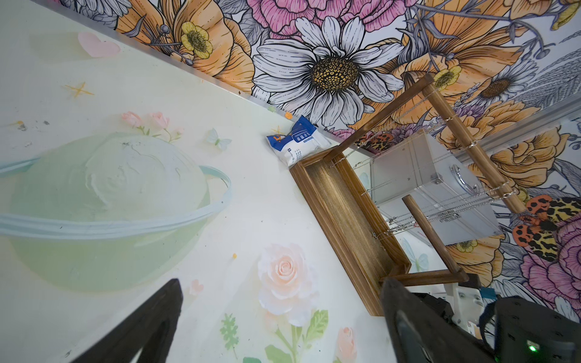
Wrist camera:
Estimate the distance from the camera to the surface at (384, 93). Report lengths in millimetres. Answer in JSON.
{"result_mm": 495}
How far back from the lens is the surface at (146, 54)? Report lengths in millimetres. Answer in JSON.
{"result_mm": 369}
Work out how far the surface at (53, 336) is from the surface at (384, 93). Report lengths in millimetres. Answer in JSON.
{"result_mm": 639}
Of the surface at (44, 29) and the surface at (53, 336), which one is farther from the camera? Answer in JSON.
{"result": "surface at (44, 29)"}
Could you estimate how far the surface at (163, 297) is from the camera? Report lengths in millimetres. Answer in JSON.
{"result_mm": 79}
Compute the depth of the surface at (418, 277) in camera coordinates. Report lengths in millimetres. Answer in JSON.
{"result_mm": 366}
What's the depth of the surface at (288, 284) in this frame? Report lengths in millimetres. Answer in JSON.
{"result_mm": 322}
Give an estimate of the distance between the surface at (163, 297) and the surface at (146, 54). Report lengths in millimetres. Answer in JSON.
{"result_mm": 432}
